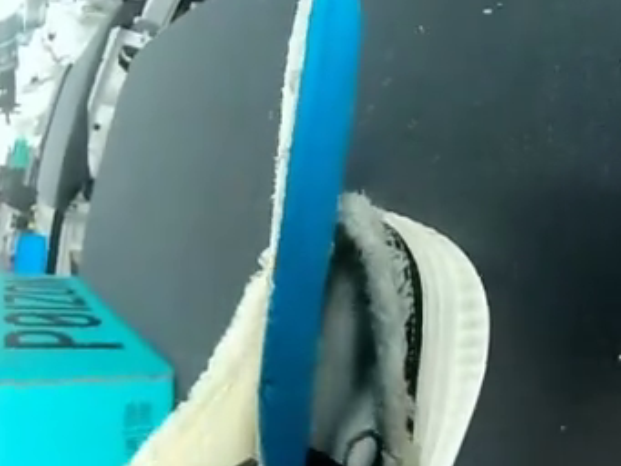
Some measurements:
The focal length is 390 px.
- Compute the depth of pixel column 224, row 106 in camera coordinates. Answer in a sentence.
- It's 277 mm away.
- Compute the depth of pixel column 175, row 10 in camera coordinates. Answer in a sentence.
- It's 2562 mm away.
- Compute the depth of pixel column 157, row 84 in camera coordinates. Answer in a sentence.
- It's 412 mm away.
- Compute the depth of pixel column 432, row 104 in camera coordinates. Answer in a sentence.
- It's 155 mm away.
- Compute the depth of pixel column 84, row 19 in camera coordinates. Answer in a sentence.
- It's 3531 mm away.
- Compute the depth of pixel column 261, row 157 in camera coordinates. Answer in a sentence.
- It's 232 mm away.
